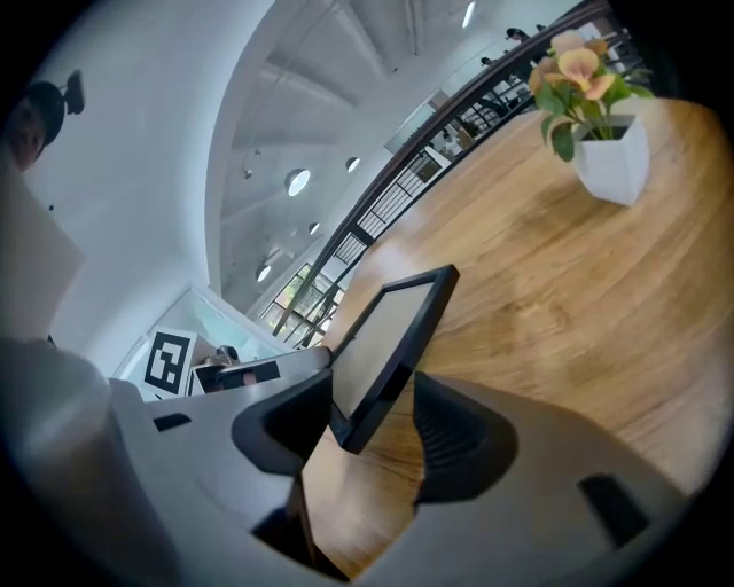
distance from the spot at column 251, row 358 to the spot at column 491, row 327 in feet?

11.3 feet

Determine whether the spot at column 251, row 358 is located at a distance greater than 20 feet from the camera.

Nope

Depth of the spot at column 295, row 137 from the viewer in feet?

9.3 feet

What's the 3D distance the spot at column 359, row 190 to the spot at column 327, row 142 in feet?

6.4 feet

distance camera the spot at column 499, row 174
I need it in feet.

0.9 feet

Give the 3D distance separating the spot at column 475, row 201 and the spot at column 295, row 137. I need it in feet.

14.4 feet

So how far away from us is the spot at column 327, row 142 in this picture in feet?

12.4 feet

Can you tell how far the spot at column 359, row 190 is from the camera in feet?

17.9 feet

